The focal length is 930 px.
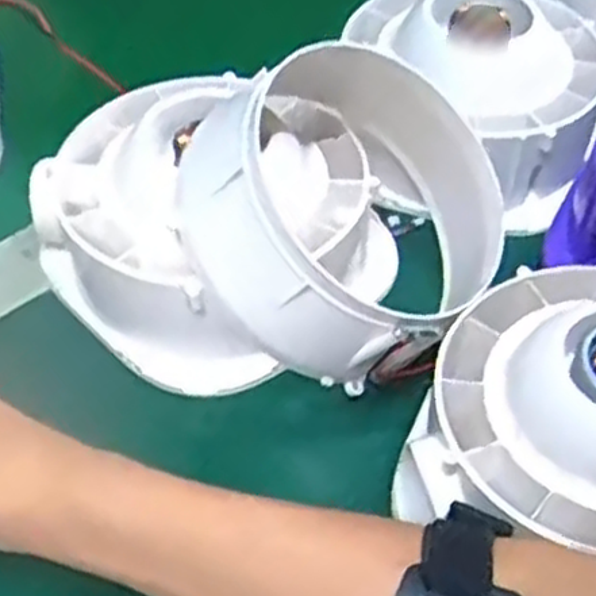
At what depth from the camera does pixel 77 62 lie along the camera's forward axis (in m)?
0.49

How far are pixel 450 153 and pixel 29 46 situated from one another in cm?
23.0

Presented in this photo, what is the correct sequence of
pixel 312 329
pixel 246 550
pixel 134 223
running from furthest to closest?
pixel 134 223
pixel 312 329
pixel 246 550

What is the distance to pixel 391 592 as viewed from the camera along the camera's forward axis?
0.856ft

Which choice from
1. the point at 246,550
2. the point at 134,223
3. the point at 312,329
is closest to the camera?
the point at 246,550

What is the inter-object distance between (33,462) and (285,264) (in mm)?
107

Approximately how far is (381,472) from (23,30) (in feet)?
0.97

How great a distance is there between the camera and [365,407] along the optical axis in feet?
1.21

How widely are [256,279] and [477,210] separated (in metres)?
0.11

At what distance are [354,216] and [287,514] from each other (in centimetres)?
15.0

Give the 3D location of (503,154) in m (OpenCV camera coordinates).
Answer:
(0.094, -0.064, 0.426)

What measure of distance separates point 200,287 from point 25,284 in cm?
10.3

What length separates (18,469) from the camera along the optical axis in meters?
0.29

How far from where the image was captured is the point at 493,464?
30.6 centimetres

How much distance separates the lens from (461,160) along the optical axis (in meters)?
0.39

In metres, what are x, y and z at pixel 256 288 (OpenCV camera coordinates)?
(-0.015, -0.003, 0.338)

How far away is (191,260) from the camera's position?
354 millimetres

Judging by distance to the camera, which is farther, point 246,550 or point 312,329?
point 312,329

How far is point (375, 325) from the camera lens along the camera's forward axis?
331 mm

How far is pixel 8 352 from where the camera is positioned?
0.40m

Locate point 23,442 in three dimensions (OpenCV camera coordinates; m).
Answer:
(-0.085, 0.046, 0.295)

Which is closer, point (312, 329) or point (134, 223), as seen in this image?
point (312, 329)
